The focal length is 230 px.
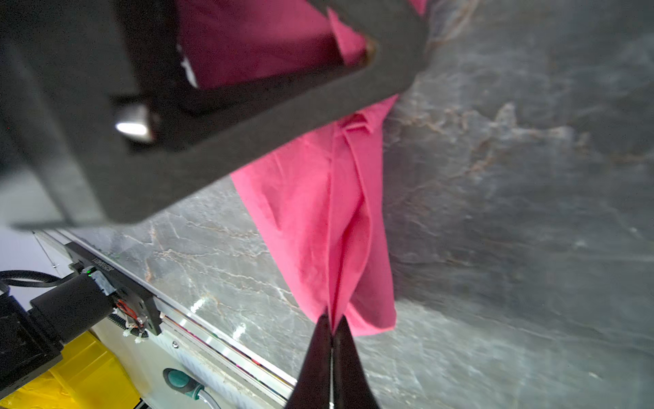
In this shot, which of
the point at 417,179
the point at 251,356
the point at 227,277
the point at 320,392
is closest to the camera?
the point at 320,392

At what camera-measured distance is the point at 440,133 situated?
0.237 ft

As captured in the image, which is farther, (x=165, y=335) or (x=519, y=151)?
(x=165, y=335)

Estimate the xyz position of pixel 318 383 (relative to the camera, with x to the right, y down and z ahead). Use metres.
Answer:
(-0.003, 0.046, 0.061)

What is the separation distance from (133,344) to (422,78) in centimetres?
58.4

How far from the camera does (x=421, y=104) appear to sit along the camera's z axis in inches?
2.81

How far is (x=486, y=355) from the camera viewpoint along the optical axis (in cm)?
9.5

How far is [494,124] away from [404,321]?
0.284 feet

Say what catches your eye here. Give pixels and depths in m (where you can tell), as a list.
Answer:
- paper napkin [318,212]
- grey table [496,212]: 0.074 m

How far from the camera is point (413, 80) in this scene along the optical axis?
64mm

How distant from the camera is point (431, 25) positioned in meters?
0.063

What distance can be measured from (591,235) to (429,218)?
4.3 centimetres

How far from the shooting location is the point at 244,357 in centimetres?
21.4

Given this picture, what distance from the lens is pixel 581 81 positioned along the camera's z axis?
5.5 centimetres

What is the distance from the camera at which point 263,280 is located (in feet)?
0.491

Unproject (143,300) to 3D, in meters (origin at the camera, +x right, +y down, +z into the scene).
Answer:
(-0.217, 0.112, 0.265)

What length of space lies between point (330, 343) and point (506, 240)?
0.066 m

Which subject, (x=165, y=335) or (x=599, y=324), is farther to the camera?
(x=165, y=335)
